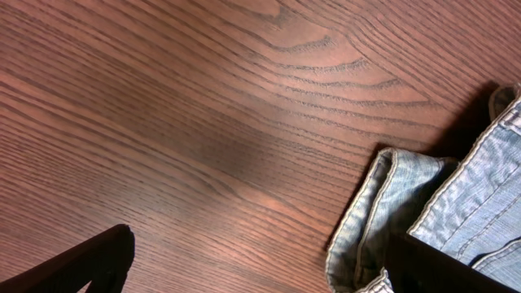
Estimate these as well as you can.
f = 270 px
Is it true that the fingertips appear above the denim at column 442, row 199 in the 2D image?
No.
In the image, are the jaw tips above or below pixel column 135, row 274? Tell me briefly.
The jaw tips appear above pixel column 135, row 274 in the image.
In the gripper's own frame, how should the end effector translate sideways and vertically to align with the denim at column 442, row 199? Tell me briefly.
The gripper should go 14.7 cm right and 6.0 cm down.
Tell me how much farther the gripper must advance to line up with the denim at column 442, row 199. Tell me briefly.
Approximately 10.2 cm.
